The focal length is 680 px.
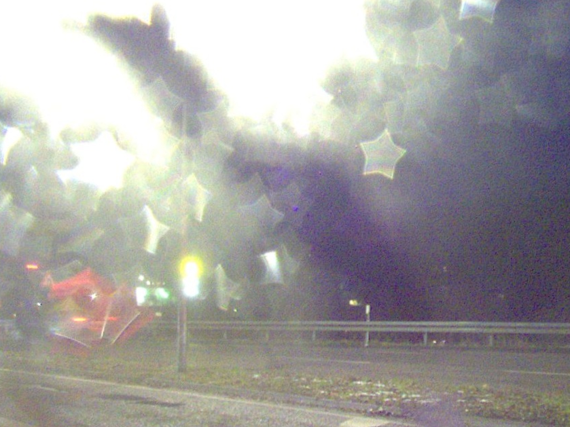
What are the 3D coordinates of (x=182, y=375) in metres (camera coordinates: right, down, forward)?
(-1.82, 2.80, 11.96)

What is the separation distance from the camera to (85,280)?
33251 mm

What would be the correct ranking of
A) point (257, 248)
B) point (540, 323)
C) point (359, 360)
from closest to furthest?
1. point (359, 360)
2. point (540, 323)
3. point (257, 248)

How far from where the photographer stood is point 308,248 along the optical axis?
179 feet

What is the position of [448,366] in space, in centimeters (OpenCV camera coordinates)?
(343, 311, 1383)

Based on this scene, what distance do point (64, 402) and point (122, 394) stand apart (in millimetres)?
865

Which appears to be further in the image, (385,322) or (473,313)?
(385,322)

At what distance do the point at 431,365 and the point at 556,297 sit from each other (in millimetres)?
12554

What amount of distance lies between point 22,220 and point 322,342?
17374 mm

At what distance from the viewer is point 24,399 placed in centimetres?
1004

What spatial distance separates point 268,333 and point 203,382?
1700cm

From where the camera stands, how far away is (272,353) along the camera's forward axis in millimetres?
18825

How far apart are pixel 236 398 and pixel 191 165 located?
4709 millimetres

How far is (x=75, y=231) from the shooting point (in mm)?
33381

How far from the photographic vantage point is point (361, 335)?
25.0 meters

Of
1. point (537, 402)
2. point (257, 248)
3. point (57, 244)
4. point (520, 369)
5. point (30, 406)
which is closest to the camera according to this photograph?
point (537, 402)

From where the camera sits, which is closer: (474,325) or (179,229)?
(179,229)

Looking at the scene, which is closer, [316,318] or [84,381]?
[84,381]

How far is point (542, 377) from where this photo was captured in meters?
11.4

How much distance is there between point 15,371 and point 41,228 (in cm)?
1980

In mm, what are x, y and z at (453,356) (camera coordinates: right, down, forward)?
(4300, 3523, 16806)

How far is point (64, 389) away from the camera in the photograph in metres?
11.3

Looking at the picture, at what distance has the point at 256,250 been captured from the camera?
1801 inches
